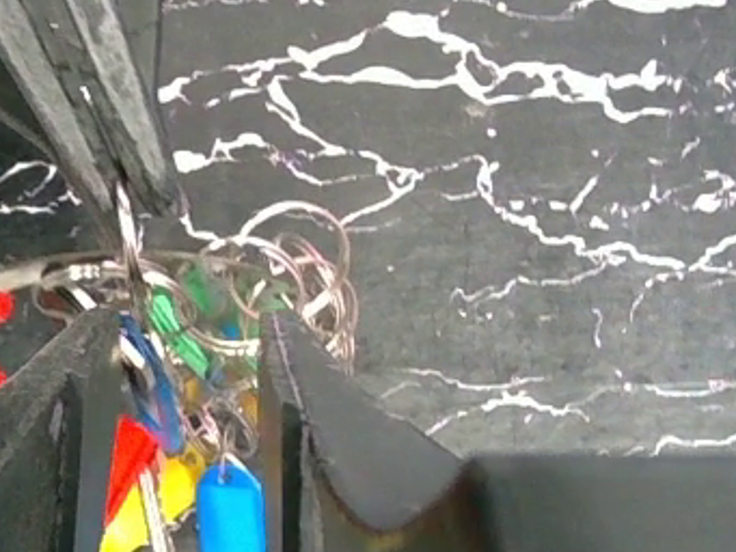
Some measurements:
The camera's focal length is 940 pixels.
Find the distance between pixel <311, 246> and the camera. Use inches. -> 13.4 in
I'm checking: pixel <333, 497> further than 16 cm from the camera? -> No
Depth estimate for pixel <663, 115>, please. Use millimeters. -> 376 mm
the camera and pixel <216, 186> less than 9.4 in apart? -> No
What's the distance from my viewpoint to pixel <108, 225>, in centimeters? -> 13.5 cm
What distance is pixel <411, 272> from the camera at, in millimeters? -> 341 mm
